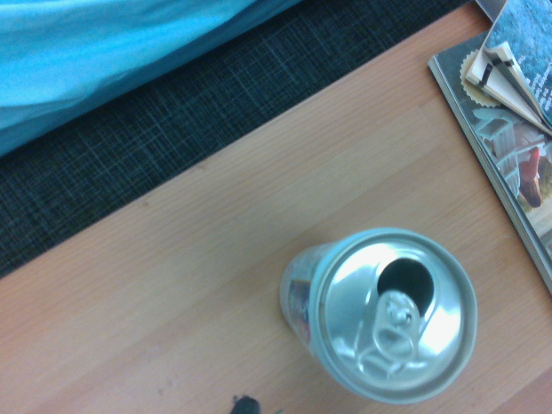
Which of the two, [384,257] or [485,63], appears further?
[485,63]

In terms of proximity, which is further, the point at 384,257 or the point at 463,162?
the point at 463,162

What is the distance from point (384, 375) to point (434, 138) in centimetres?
21.0

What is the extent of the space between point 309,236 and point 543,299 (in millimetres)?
156

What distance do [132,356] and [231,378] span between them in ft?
0.193

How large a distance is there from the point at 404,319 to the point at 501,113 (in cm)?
21.5

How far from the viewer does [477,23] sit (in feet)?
1.193

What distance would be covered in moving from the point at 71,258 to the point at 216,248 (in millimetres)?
85

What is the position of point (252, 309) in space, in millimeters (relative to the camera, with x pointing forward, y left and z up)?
(328, 14, -62)

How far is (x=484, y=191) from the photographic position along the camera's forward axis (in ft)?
1.158

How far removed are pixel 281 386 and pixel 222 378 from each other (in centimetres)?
3.5

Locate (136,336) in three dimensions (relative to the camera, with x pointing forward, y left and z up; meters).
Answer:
(0.319, 0.082, -0.076)

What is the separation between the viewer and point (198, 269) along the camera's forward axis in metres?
0.328

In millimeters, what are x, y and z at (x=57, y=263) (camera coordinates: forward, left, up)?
(320, 128, -33)

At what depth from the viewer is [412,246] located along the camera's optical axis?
7.63 inches

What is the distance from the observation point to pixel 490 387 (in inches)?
13.23

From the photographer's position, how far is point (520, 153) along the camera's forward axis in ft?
1.136

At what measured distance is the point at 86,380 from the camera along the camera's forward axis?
0.313m

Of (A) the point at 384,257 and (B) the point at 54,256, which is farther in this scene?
(B) the point at 54,256

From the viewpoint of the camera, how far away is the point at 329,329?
0.621 feet

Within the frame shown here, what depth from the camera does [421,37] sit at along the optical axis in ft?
1.186
